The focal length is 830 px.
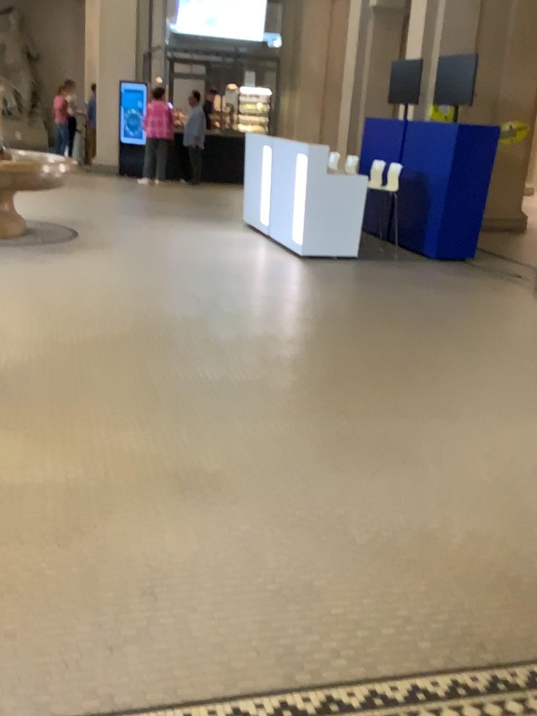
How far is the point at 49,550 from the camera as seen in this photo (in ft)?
9.02

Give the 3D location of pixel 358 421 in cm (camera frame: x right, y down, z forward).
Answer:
(45, 32, 414)

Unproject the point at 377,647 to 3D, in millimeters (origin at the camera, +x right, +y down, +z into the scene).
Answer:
(312, 829, 2361)

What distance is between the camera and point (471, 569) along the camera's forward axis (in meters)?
2.82

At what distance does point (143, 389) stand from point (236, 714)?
95.6 inches

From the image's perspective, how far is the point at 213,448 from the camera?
145 inches

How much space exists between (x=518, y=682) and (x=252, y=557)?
0.94 metres

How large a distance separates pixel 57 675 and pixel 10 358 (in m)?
2.71

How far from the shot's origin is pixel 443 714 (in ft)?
6.94

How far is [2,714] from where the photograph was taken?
200 centimetres

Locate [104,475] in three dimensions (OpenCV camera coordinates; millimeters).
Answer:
(-657, 471, 3318)

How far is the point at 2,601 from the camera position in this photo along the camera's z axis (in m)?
2.46

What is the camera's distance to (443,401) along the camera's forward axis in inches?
177

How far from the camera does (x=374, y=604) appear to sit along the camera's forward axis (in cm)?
258

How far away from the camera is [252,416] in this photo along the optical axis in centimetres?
407
